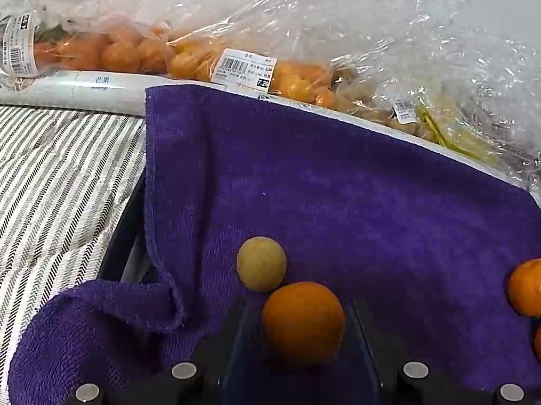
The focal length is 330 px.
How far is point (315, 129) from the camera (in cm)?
22.6
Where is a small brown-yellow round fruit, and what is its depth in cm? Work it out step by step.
Pixel: (261, 260)
Endpoints: (261, 236), (261, 292)
Span in the image = 292 − 236 = 56 px
Actual span ≈ 2.6 cm
Depth = focal length × actual span ÷ span in the image = 330 × 2.6 ÷ 56 = 15.3 cm
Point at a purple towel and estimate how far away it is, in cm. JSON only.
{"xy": [394, 224], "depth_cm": 22.1}
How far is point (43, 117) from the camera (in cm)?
19.5
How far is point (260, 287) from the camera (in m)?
0.146
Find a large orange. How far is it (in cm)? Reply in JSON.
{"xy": [533, 289], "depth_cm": 18.1}
